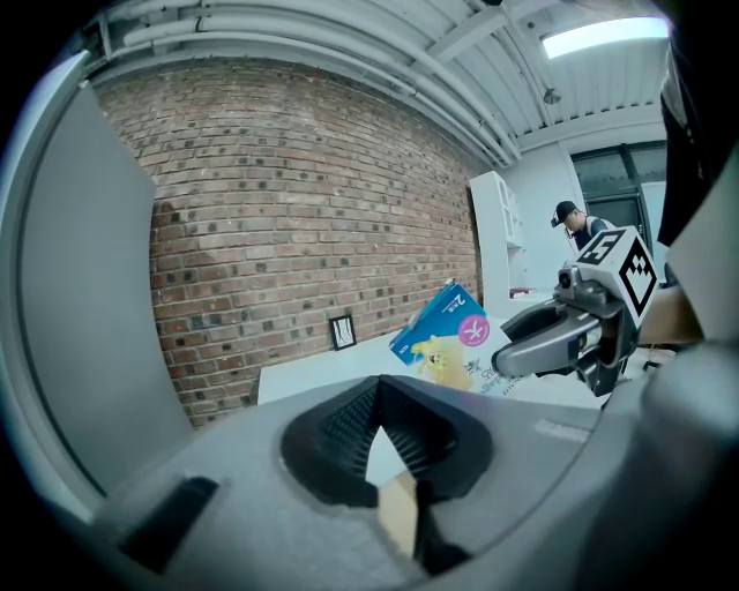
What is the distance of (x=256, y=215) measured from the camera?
1.943 feet

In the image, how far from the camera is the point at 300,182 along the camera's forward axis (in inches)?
26.62

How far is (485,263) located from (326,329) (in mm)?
1464

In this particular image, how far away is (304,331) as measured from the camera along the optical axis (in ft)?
2.351

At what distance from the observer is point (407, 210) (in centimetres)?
102.0

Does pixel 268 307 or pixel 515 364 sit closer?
pixel 515 364

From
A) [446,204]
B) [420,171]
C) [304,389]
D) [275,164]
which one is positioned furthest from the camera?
[446,204]

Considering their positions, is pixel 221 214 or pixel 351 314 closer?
pixel 221 214

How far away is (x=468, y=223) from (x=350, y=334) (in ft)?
4.764

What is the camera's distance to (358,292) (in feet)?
2.814

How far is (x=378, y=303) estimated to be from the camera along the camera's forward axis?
923 mm

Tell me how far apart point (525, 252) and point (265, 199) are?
8.908 feet

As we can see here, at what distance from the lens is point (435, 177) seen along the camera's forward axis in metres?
1.188

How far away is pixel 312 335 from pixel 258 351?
0.239 m

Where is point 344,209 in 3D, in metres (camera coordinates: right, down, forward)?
(-0.146, -0.415, 0.801)

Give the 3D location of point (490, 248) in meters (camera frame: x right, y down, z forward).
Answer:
(1.033, -0.401, 1.364)

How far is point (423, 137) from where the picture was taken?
3.682 ft

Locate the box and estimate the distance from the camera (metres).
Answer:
(446, 335), 0.144 metres
